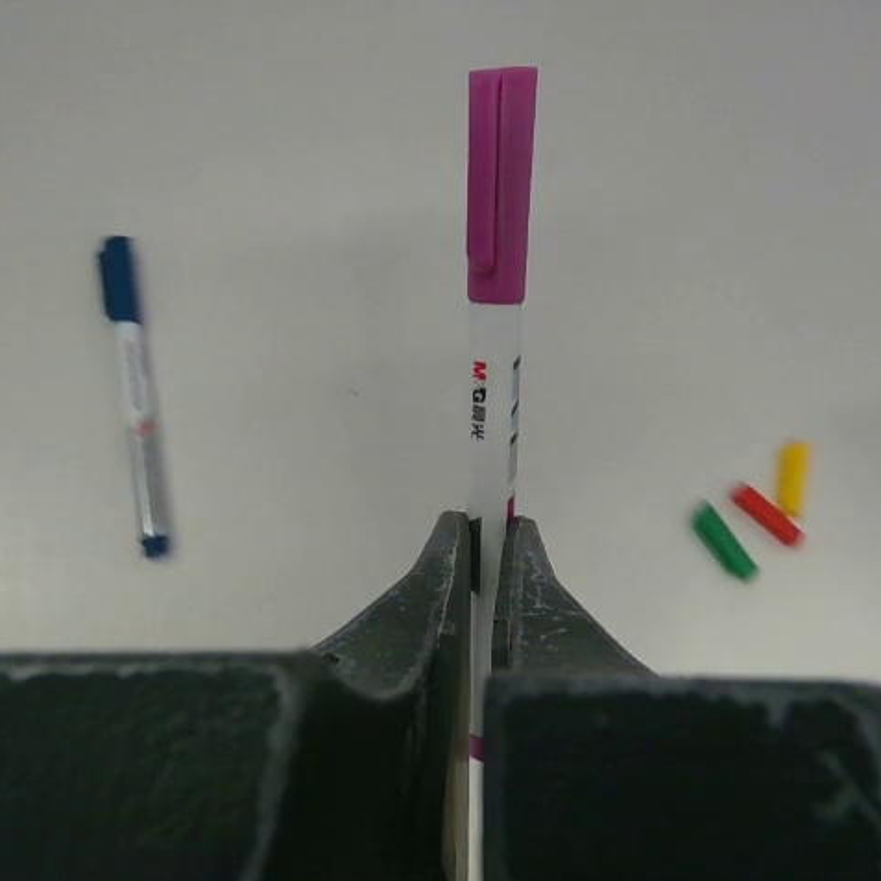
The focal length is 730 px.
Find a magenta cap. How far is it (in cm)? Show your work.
Position in the image: (501, 93)
Endpoints: (498, 304), (503, 69)
Size in pixels = √((503 − 498)² + (304 − 69)²) = 235 px
True size ≈ 3.8 cm
Distance = focal length × true size / size in pixels = 730 × 3.8 / 235 = 11.8 cm
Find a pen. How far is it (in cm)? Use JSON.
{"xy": [115, 259], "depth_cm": 31.1}
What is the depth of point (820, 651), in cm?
36.2
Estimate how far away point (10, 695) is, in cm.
3.3
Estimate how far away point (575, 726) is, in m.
0.036
